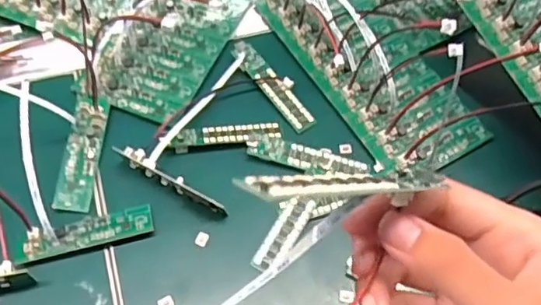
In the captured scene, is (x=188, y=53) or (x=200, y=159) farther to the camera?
(x=188, y=53)

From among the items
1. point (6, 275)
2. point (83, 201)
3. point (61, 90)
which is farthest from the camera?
point (61, 90)

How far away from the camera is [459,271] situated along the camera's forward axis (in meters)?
0.19

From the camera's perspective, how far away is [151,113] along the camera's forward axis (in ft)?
1.31

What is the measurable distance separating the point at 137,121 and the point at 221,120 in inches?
2.30

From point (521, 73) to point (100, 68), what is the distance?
290 millimetres

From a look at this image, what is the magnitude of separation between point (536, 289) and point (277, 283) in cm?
18.4

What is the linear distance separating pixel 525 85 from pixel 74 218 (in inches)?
11.78

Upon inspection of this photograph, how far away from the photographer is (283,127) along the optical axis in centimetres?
40.4

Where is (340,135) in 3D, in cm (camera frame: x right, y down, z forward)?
(4.9, -1.2, 40.2)

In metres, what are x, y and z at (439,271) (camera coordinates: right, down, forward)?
(0.057, 0.040, 0.192)

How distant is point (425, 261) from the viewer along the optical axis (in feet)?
0.64

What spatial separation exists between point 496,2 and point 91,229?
0.31m

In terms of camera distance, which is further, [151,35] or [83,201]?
[151,35]

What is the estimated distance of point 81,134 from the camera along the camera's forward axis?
0.39 m

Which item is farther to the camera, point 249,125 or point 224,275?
point 249,125

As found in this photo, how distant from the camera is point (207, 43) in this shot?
17.07 inches

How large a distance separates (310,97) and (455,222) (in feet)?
0.71

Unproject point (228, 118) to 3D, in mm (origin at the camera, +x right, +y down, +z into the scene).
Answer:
(-30, -24, 404)

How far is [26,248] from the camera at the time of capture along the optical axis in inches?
13.53

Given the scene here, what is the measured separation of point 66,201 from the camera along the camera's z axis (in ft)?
1.20

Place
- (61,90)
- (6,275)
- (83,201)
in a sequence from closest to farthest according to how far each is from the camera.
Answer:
(6,275) < (83,201) < (61,90)

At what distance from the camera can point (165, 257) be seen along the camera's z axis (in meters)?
0.35
